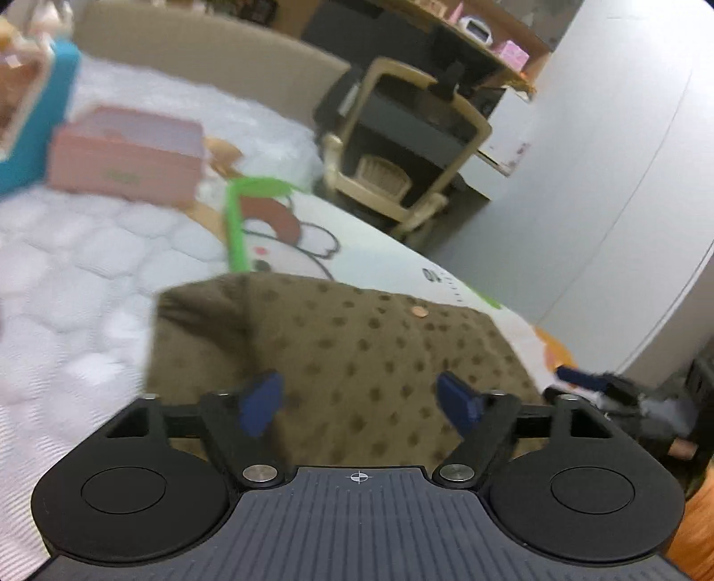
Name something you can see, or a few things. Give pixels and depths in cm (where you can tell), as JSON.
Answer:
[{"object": "printed play mat", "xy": [379, 250], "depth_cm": 42.4}, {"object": "white quilted mattress", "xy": [67, 277]}, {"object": "olive-brown dotted garment", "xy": [357, 353]}]

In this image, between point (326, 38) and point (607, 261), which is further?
point (326, 38)

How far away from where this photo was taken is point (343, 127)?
1.04 metres

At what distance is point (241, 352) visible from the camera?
0.21 metres

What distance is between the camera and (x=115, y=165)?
0.27 m

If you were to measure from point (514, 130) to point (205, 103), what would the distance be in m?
1.45

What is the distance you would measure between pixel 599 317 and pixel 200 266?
1064 mm

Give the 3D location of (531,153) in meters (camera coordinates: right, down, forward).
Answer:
(0.857, -0.699, 1.362)

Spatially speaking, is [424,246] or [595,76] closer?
[595,76]

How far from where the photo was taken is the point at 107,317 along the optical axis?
191 millimetres

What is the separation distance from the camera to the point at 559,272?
41.23 inches

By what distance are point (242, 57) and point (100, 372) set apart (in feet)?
4.53

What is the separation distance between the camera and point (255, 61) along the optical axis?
1059mm

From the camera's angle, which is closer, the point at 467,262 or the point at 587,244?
the point at 587,244

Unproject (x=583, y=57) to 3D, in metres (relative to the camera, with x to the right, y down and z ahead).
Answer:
(1.167, -1.228, 1.071)

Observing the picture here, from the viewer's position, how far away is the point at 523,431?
0.09 metres

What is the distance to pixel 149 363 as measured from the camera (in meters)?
0.18

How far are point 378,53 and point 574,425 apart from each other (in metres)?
1.83
